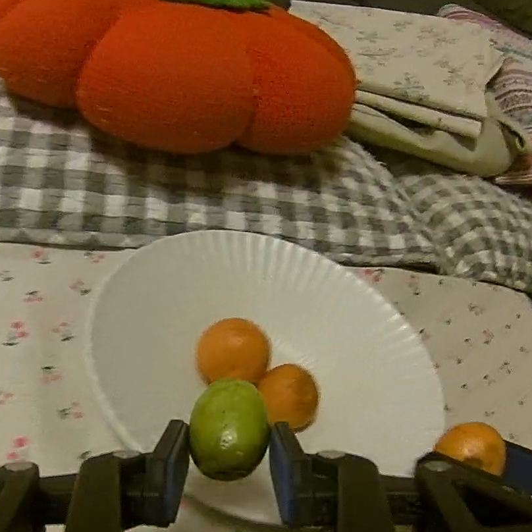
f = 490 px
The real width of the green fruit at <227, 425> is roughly 24 mm.
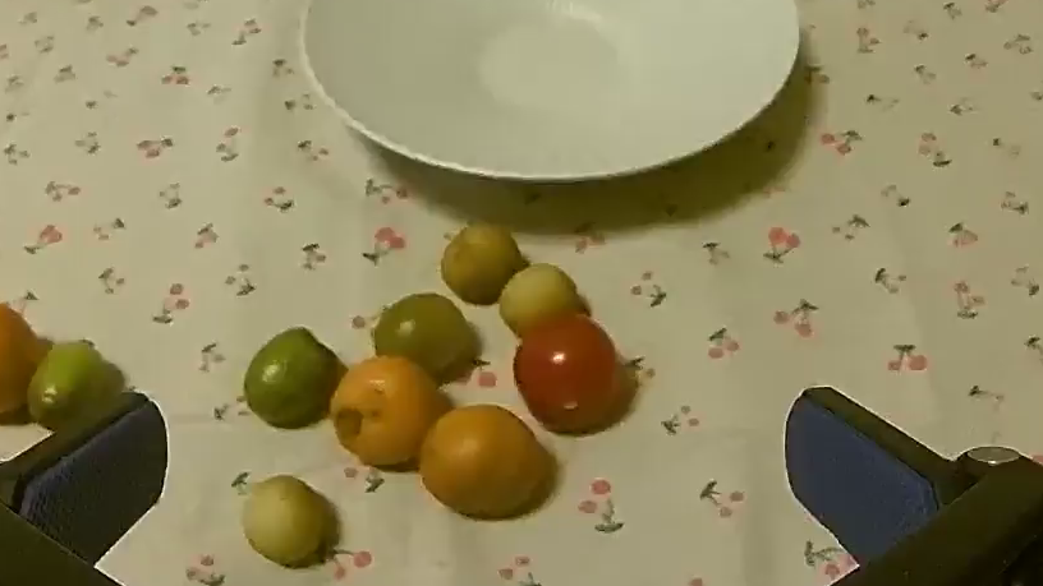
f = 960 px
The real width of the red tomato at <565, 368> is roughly 32 mm.
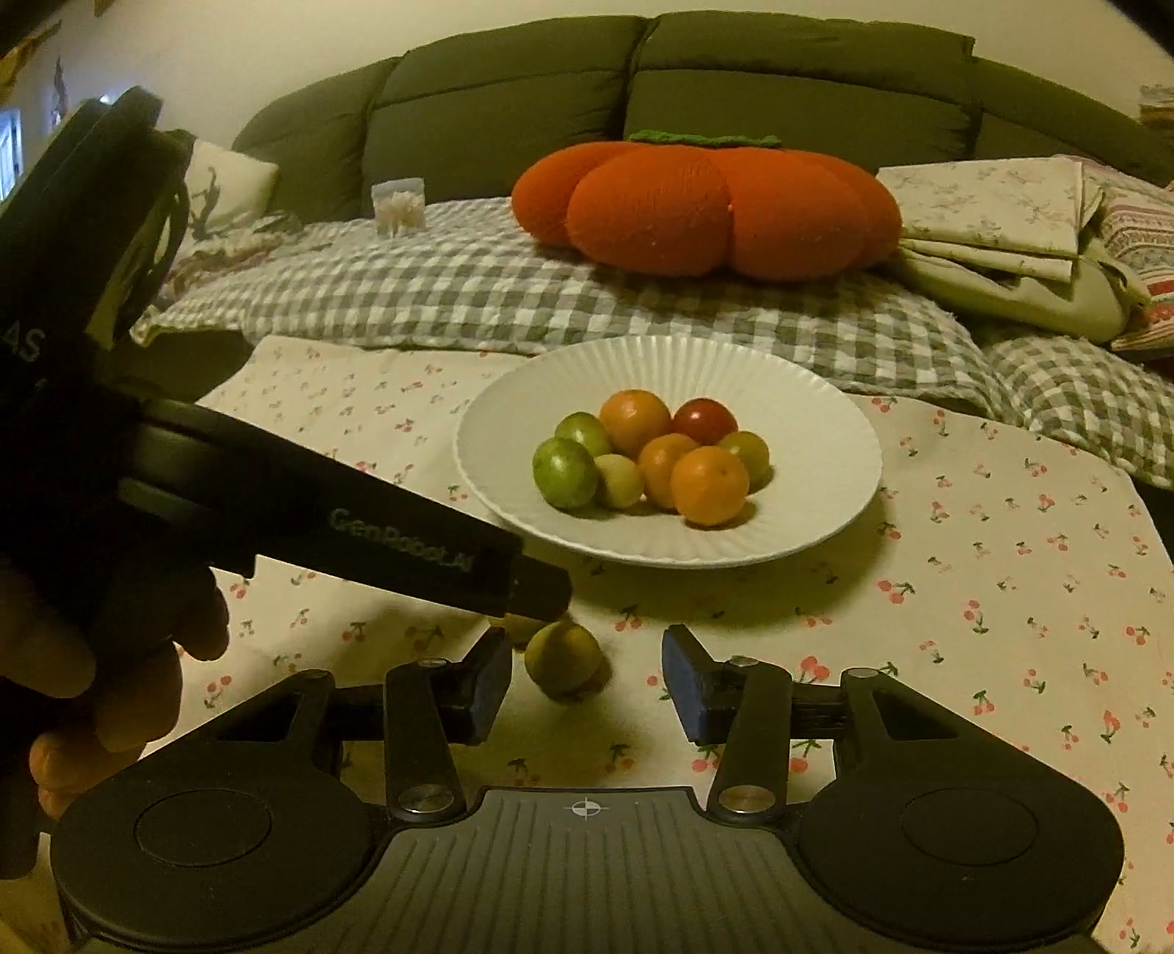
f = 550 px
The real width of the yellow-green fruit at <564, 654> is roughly 26 mm.
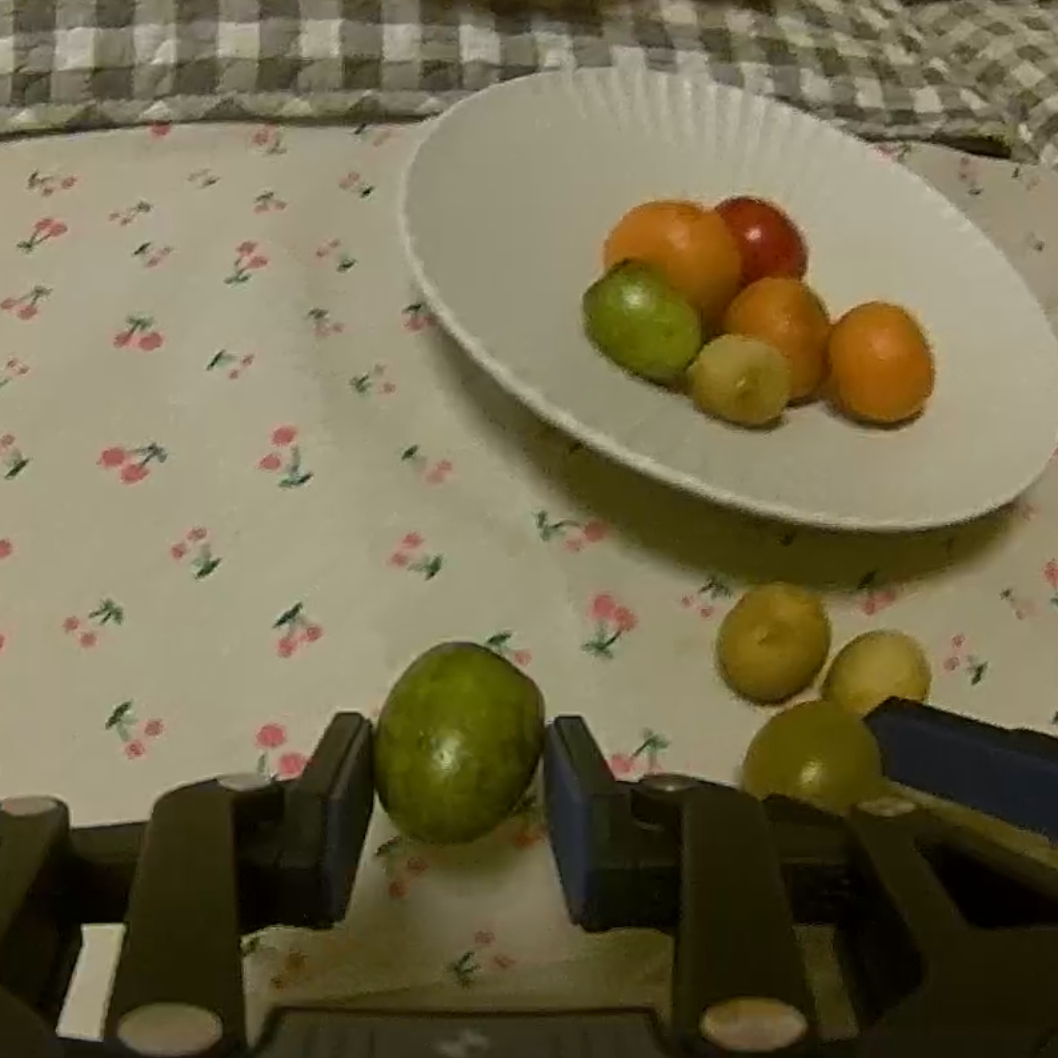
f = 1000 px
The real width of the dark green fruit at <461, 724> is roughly 25 mm.
